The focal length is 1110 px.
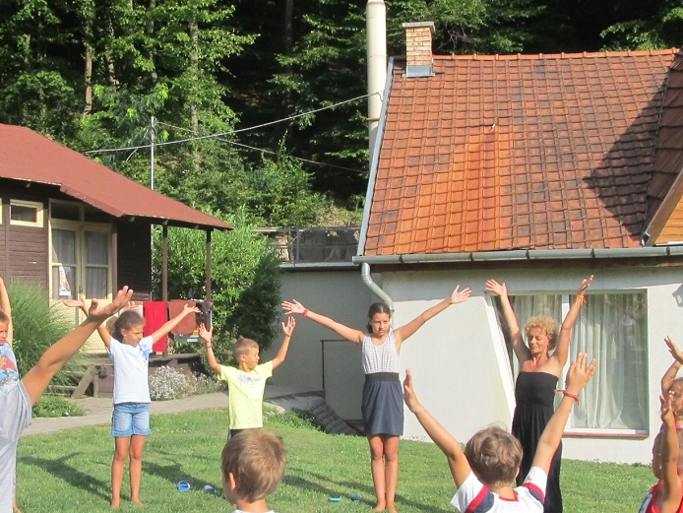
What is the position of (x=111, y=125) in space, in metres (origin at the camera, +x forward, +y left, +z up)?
(33.32, 6.98, 3.97)

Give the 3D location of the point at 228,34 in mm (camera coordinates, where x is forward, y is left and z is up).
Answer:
(35760, 3655, 7129)

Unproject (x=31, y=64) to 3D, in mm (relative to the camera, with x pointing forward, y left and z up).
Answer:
(33818, 9592, 5924)

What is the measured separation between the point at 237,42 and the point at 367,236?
65.4ft

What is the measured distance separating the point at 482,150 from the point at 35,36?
2060 centimetres

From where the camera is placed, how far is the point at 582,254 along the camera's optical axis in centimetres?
1566

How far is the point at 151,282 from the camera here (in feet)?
89.7

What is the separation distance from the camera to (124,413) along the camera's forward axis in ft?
32.0

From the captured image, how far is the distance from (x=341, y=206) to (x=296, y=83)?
4.27 m

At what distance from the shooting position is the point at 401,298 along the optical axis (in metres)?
17.0

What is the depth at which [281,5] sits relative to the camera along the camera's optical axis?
133 feet

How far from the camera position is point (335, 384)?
77.8 ft

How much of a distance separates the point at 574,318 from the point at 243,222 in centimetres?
2304

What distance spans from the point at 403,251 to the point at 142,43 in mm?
20557

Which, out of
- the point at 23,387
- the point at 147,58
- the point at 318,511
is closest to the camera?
the point at 23,387

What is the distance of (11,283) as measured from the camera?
1936 centimetres

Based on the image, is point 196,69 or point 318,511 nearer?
point 318,511

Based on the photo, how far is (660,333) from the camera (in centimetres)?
1557

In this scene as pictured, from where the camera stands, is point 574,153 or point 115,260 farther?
point 115,260

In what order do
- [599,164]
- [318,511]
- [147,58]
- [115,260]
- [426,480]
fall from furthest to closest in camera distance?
1. [147,58]
2. [115,260]
3. [599,164]
4. [426,480]
5. [318,511]

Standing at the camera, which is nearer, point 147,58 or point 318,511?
point 318,511

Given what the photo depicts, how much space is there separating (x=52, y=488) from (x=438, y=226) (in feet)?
27.2

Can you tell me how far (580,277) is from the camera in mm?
16078
